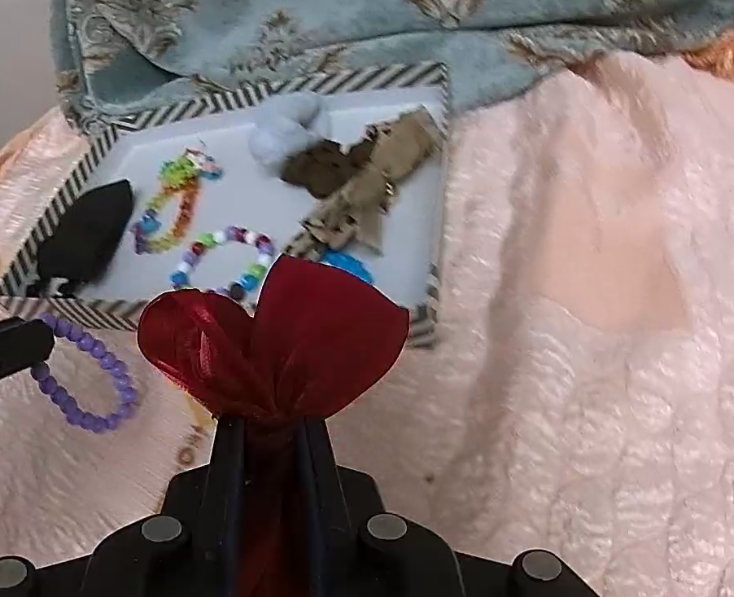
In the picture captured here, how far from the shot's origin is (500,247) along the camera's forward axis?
0.280 metres

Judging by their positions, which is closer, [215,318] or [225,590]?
[225,590]

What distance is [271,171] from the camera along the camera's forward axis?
36.5 centimetres

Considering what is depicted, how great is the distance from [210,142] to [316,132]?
0.392 ft

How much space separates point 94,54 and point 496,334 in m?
0.507

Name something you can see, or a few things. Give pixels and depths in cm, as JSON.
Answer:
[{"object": "pink quilt", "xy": [622, 378], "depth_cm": 20.7}, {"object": "dark red bow hair clip", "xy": [273, 345], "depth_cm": 12.6}]

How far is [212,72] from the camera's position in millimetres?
463

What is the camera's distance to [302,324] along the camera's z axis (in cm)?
13.1

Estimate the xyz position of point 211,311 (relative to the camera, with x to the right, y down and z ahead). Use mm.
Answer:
(-39, 3, 121)

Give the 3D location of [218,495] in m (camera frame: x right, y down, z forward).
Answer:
(-0.025, 0.035, 0.081)

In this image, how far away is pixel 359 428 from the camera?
0.228 meters

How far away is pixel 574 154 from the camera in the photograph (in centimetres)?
28.6

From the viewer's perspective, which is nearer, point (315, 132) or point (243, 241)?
point (243, 241)

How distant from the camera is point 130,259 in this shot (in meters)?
0.344

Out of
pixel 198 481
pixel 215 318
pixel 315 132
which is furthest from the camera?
pixel 315 132

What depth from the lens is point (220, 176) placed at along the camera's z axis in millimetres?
379

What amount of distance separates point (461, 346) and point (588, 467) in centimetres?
8.7
